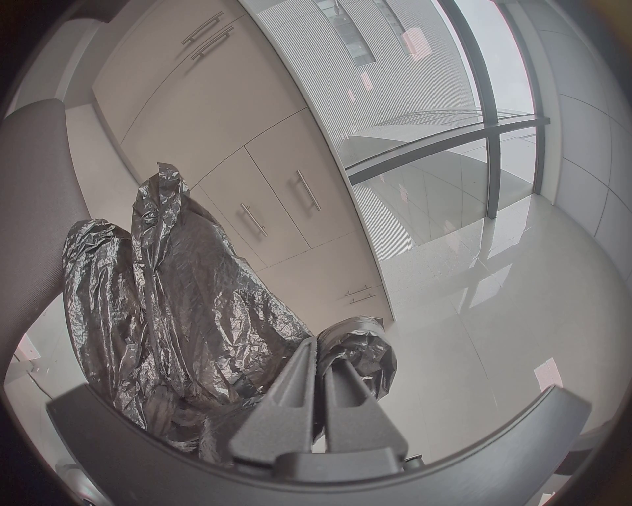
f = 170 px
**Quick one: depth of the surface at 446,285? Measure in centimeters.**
102.7 cm or so.

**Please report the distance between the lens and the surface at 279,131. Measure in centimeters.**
About 42.6 cm.

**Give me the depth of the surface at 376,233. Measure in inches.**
Around 49.1 in.

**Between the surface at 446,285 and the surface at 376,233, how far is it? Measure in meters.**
0.649 m or so.

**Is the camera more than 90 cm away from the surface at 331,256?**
no

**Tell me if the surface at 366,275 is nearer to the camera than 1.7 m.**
yes

